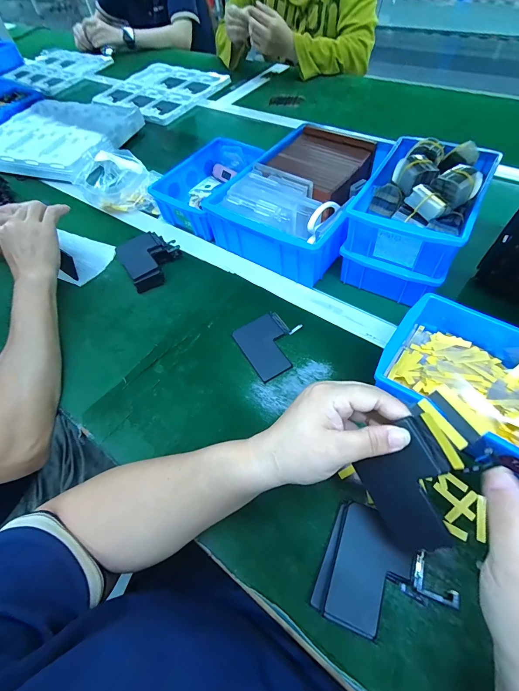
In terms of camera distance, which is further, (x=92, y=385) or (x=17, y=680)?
(x=92, y=385)

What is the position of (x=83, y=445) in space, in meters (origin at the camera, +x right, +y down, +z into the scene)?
(-0.337, 0.191, 0.603)

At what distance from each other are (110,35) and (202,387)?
1.587m

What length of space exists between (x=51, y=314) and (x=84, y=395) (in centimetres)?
12.2

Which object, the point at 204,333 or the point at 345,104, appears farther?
the point at 345,104

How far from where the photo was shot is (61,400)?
1.297ft

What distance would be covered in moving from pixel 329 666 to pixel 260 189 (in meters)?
0.552

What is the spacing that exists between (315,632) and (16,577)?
228mm

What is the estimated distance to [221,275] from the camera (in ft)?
1.635

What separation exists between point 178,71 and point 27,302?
1.044 metres

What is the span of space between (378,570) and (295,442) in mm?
152

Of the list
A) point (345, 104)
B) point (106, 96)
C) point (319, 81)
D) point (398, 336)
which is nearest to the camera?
point (398, 336)

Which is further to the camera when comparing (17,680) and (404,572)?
(404,572)

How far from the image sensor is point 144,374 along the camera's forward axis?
1.346ft

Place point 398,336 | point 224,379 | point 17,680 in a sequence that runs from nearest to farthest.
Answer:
point 17,680 < point 398,336 < point 224,379

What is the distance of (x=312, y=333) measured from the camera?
42.2 cm

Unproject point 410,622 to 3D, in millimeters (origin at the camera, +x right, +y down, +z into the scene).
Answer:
(124, 229, 259)

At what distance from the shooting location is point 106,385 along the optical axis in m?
0.403

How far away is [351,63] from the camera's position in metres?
0.905

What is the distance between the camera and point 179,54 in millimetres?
1146

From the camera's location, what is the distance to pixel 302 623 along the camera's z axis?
263mm

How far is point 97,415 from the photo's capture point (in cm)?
38.6

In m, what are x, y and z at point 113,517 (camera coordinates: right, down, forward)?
(-0.119, 0.140, 0.256)
